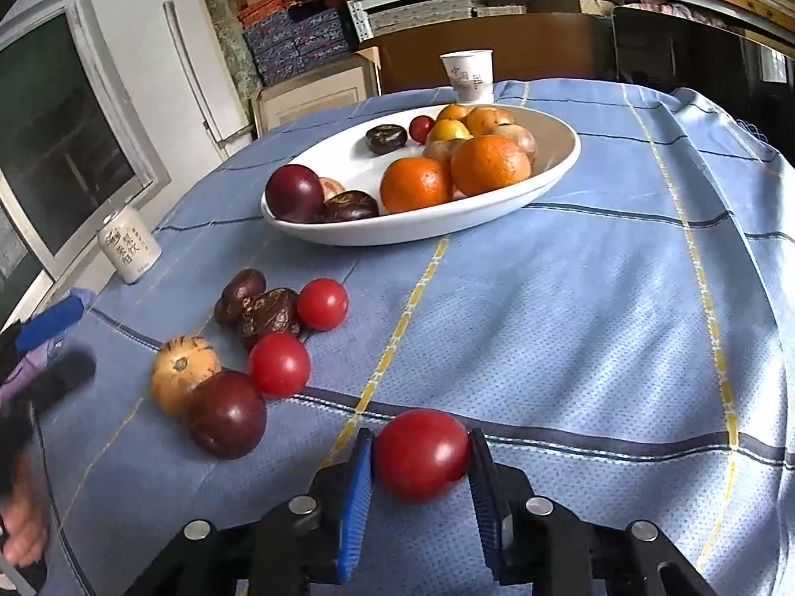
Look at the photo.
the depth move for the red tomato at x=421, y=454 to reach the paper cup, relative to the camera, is farther
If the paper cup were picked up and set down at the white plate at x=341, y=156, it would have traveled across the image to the left.
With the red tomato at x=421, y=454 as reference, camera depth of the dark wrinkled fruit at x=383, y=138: farther.
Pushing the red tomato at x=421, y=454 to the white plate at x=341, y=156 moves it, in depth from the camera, farther
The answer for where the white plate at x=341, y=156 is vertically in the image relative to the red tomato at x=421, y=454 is up.
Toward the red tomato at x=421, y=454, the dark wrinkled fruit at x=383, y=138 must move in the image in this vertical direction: down.
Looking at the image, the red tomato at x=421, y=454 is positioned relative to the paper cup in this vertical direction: down.
